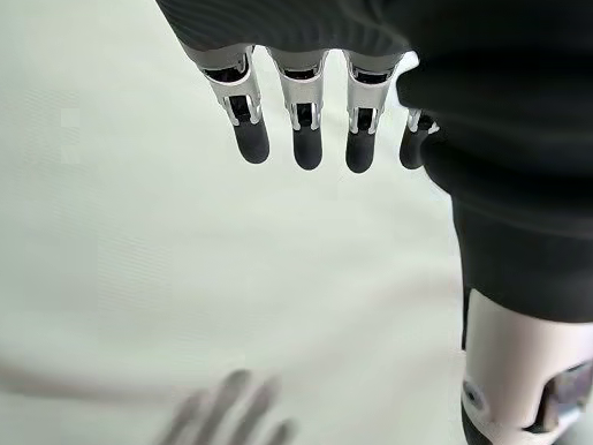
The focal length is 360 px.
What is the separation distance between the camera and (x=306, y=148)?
0.562 feet

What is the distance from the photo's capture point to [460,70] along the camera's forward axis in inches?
2.07

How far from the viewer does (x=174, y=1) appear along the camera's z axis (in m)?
0.080

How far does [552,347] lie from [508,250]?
0.75 inches

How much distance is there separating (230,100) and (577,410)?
0.137 m

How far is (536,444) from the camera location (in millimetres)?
70

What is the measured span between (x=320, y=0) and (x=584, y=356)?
0.258 feet

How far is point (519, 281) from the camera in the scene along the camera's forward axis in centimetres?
5.8

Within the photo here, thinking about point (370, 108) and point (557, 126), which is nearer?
point (557, 126)

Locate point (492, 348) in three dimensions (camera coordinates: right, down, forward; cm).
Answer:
(3.8, 2.5, 6.6)

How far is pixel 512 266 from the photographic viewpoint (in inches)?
2.31

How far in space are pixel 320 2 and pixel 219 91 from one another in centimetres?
7.7

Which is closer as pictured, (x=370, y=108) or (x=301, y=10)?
(x=301, y=10)

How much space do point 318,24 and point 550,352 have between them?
0.076 meters

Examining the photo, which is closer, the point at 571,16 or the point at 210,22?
the point at 571,16

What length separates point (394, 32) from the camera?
63 mm

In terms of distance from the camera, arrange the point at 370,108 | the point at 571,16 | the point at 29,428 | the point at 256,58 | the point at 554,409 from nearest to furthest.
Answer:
the point at 571,16 → the point at 554,409 → the point at 370,108 → the point at 29,428 → the point at 256,58

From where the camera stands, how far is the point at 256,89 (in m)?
0.142

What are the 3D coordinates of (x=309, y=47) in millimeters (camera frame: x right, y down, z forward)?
(3, -40, 85)

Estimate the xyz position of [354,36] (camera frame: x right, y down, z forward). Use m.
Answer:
(0.012, -0.039, 0.077)

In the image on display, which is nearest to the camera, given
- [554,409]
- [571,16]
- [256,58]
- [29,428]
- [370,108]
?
[571,16]

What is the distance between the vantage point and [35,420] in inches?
10.40

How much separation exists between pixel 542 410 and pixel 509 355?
14 mm
